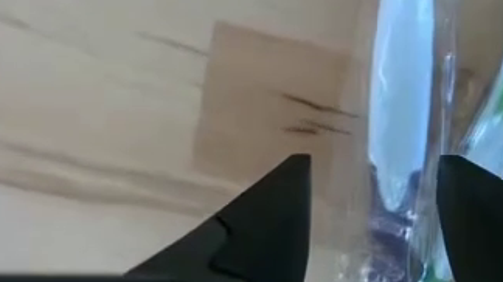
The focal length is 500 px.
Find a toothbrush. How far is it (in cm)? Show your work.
Location: (405, 22)
Edges: (370, 131), (428, 134)
Apparent size = √((428 − 370)² + (134 − 131)²) = 58 px
Physical size ≈ 1.3 cm
Distance from the camera = focal length × physical size ÷ apparent size = 500 × 1.3 ÷ 58 = 11.2 cm
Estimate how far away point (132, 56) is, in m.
0.131
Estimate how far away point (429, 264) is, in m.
0.133
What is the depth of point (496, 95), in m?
0.117
